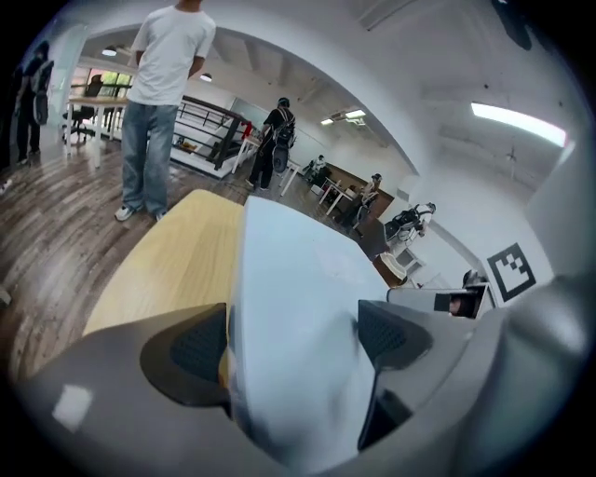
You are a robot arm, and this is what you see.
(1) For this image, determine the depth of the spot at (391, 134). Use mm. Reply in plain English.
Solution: The depth of the spot at (391, 134) is 1863 mm.
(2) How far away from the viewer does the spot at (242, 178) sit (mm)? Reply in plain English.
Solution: The depth of the spot at (242, 178) is 2499 mm.
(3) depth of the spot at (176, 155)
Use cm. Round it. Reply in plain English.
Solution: From where the picture was taken, the spot at (176, 155) is about 164 cm away.
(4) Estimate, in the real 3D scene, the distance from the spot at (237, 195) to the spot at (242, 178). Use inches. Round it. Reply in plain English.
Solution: The distance from the spot at (237, 195) to the spot at (242, 178) is 32 in.
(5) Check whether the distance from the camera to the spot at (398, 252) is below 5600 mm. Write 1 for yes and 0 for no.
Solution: 1
